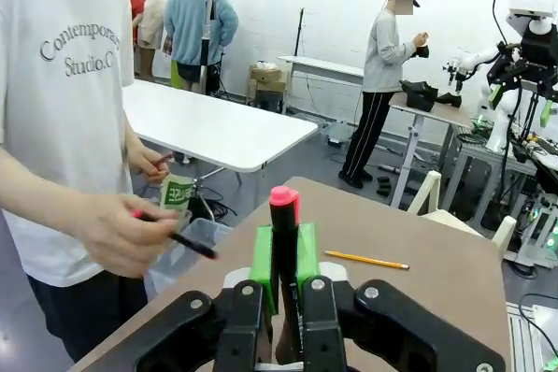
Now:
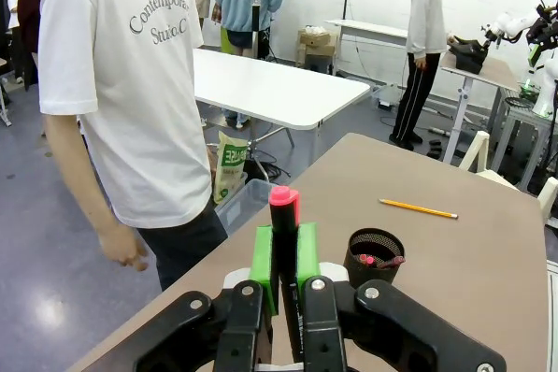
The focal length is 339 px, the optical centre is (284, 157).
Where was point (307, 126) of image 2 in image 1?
[250, 169]
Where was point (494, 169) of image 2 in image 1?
[446, 207]
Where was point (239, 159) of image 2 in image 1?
[184, 197]
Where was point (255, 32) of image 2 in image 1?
[204, 66]
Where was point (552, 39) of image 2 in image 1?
[515, 79]
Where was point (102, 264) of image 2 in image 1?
hidden
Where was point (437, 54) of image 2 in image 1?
[392, 93]
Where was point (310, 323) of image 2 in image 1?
on the gripper
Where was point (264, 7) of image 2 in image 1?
[215, 41]
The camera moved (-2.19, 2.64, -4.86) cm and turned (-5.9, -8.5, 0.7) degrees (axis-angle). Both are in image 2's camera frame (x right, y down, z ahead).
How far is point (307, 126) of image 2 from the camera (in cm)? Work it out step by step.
In image 1: (250, 169)
Lens distortion: small
Corrected for the turn = (250, 169) rotated by (5.9, 8.5, -0.7) degrees = (300, 134)
Parallax in y = 134 − 126 = 8 px, too small to triangulate
Depth by eye ≈ 101.8 cm
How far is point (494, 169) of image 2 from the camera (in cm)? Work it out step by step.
In image 1: (446, 207)
Lens distortion: too large to triangulate
Depth by eye ≈ 221.4 cm
